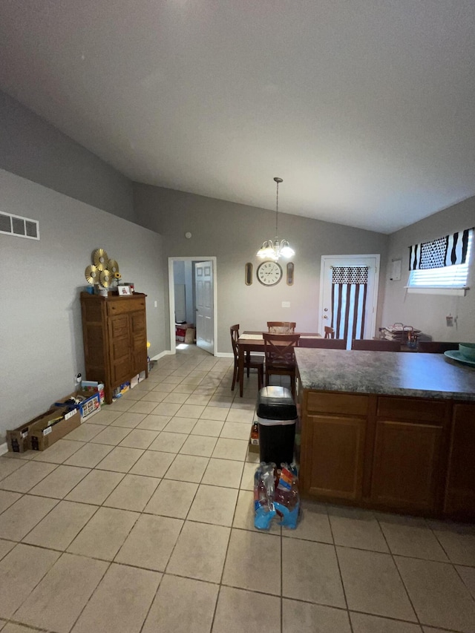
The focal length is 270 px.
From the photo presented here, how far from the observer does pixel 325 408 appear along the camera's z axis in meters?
1.67

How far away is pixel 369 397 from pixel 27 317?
3021 mm

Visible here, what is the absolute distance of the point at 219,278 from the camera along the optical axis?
209 inches

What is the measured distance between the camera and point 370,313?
4.89m

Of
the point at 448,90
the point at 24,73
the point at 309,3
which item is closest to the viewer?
the point at 309,3

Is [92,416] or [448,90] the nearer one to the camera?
[448,90]

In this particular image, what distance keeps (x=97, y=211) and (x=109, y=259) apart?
638 millimetres

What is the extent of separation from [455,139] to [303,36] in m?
1.27

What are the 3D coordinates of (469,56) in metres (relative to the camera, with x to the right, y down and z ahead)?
(1.05, -1.18, 1.22)

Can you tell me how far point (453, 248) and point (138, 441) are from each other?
3.75 m

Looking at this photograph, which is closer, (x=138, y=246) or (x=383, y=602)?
(x=383, y=602)

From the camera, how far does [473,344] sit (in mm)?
2102

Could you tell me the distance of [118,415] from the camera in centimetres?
306

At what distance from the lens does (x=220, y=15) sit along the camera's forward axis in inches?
52.3

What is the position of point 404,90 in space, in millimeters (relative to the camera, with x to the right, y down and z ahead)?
(924, -1245, 1480)

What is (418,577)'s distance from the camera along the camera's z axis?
137 centimetres

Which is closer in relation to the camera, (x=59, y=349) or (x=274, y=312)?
(x=59, y=349)

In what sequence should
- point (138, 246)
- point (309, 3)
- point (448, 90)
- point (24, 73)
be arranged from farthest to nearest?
point (138, 246), point (24, 73), point (448, 90), point (309, 3)

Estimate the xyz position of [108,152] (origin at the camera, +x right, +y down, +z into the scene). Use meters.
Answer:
(-1.86, -2.37, 3.88)

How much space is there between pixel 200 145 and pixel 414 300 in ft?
11.0

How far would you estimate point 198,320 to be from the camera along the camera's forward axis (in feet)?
20.2

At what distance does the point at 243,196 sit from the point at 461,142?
3.13 metres

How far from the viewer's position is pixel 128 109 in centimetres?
248
